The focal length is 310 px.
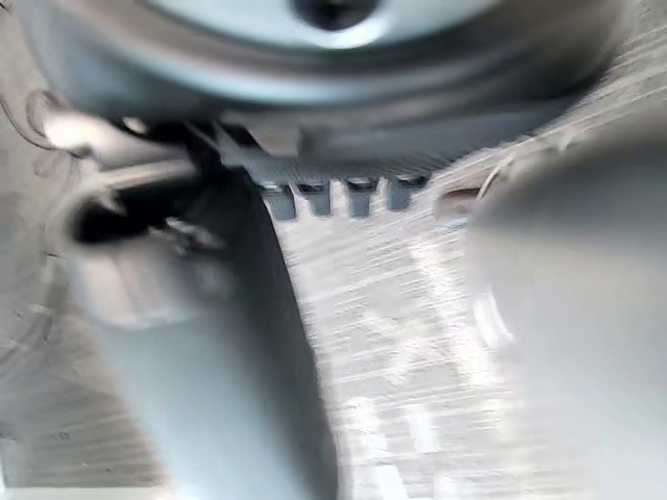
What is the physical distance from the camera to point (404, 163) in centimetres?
6.3

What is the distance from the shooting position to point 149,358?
59mm

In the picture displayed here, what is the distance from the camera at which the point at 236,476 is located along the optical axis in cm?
6.9

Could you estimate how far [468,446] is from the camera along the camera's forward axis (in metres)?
0.702

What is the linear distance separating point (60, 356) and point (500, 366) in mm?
1364

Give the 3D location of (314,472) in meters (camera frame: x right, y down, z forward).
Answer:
(-0.006, 0.054, 0.078)

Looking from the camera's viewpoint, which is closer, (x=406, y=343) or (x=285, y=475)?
(x=285, y=475)

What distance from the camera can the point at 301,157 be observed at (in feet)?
0.202

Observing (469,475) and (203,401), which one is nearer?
(203,401)

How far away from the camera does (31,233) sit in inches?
39.65

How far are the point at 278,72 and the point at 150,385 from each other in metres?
0.060

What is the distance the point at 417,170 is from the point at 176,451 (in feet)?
0.253

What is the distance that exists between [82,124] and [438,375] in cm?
75.0

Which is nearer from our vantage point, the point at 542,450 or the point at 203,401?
the point at 203,401

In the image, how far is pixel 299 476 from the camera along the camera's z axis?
0.074 meters

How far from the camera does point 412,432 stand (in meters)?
0.742

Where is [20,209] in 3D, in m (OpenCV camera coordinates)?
(-1.042, -0.152, 1.007)

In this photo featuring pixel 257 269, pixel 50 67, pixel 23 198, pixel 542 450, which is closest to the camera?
pixel 50 67

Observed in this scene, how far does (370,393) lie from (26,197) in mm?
1216

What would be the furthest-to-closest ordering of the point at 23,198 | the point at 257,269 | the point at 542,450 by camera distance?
the point at 23,198
the point at 542,450
the point at 257,269

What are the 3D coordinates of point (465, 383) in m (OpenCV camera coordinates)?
(0.273, 0.276, 0.677)

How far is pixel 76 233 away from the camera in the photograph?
0.174 ft
